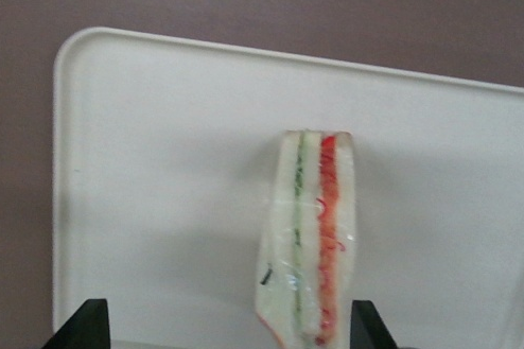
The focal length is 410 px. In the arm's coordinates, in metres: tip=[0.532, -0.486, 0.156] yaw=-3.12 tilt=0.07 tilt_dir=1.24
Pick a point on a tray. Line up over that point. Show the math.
Tray: at (167, 180)
Spot straight below the gripper: (251, 198)
Error right in the image: about -0.063 m
Error up in the image: about 0.014 m
Image right, in the arm's axes = (cos(yaw), sin(yaw)) = (cos(-3.12), sin(-3.12)) = (-1.000, -0.022)
Image up, in the arm's axes = (-sin(yaw), cos(yaw)) = (0.022, -1.000)
Move = error right * image right + error up * image up = -0.063 * (-1.000, -0.022) + 0.014 * (0.022, -1.000) = (0.063, -0.013) m
Goal = tip + move = (0.532, -0.486) + (0.063, -0.013) = (0.595, -0.499) m
Distance to move = sqrt(0.063^2 + (-0.013)^2) = 0.064 m
Already lined up (within 0.02 m)? 0.064 >= 0.02, so no
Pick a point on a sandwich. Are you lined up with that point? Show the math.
Sandwich: at (309, 244)
Spot straight below the gripper: (251, 198)
Error right in the image: about 0.037 m
Error up in the image: about -0.006 m
Image right, in the arm's axes = (cos(yaw), sin(yaw)) = (cos(-3.12), sin(-3.12)) = (-1.000, -0.022)
Image up, in the arm's axes = (-sin(yaw), cos(yaw)) = (0.022, -1.000)
Move = error right * image right + error up * image up = 0.037 * (-1.000, -0.022) + (-0.006) * (0.022, -1.000) = (-0.037, 0.005) m
Goal = tip + move = (0.532, -0.486) + (-0.037, 0.005) = (0.495, -0.481) m
Distance to move = sqrt((-0.037)^2 + 0.005^2) = 0.037 m
Lined up (within 0.02 m)? 0.037 >= 0.02, so no
